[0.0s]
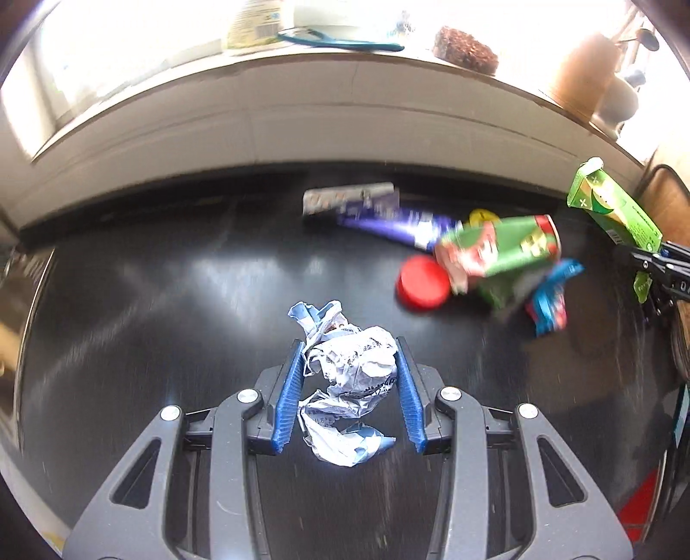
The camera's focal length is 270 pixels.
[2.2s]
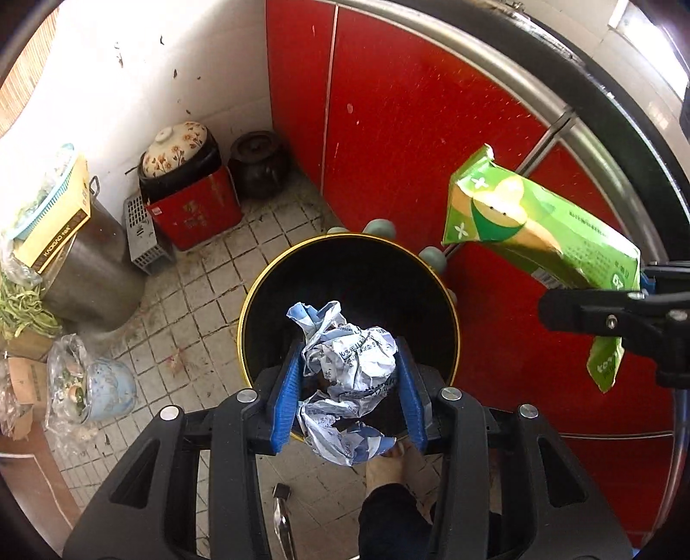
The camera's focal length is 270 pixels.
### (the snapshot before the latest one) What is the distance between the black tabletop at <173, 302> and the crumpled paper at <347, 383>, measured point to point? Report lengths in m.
0.229

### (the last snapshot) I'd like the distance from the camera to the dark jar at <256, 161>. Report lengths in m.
0.720

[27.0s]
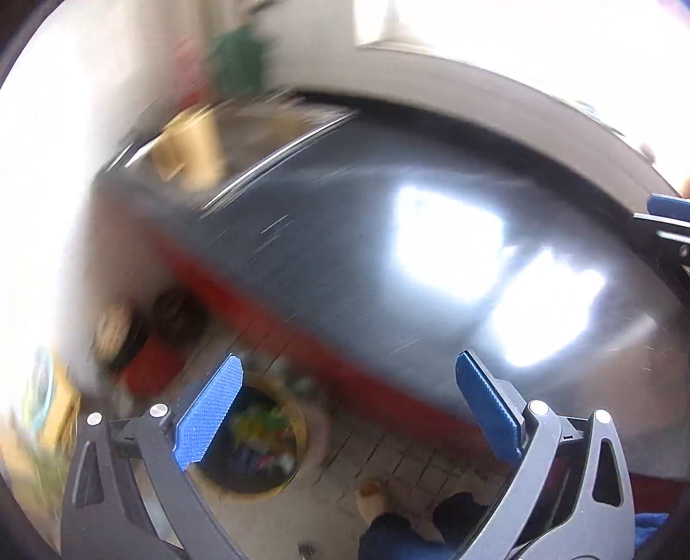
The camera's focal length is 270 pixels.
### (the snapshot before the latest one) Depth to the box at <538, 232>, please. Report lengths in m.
0.083

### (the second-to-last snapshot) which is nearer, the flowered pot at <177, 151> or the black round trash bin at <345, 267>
black round trash bin

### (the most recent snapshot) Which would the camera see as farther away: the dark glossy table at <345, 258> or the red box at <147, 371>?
red box

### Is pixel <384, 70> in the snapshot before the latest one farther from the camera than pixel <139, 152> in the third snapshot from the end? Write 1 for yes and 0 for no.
1

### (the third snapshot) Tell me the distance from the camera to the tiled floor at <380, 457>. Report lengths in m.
0.739

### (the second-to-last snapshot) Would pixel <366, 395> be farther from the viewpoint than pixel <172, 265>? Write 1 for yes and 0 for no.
0

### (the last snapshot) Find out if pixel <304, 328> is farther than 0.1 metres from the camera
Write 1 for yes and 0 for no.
1

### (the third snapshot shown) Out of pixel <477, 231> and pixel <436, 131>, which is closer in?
pixel <477, 231>

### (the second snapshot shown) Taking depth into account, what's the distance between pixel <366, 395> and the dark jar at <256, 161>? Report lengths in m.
0.795

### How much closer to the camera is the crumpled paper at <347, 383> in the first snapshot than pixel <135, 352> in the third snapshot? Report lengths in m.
0.589

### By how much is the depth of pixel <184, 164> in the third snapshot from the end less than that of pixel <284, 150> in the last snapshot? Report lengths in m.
0.133

